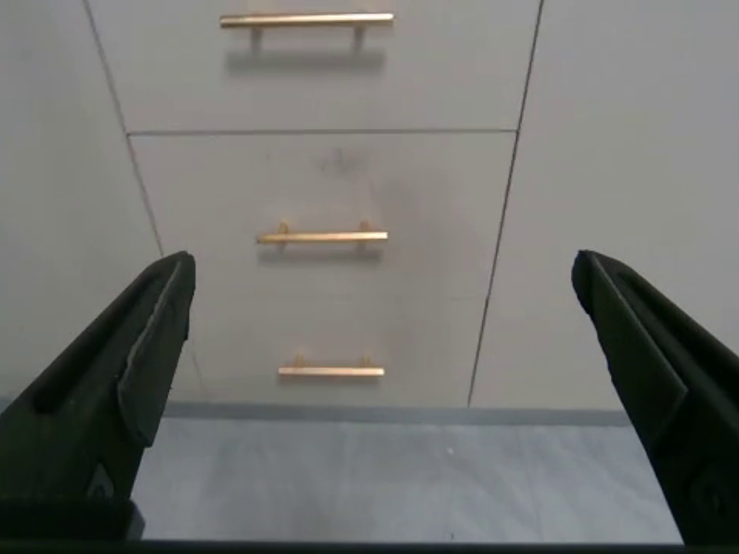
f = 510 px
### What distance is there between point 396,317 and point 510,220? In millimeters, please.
Around 198 mm

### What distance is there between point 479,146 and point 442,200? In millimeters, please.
Around 72 mm

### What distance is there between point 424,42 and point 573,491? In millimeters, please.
Around 688 mm

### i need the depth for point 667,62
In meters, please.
Around 0.462 m

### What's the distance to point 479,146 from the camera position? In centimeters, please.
Around 51.5 cm

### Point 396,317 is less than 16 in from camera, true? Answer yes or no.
No

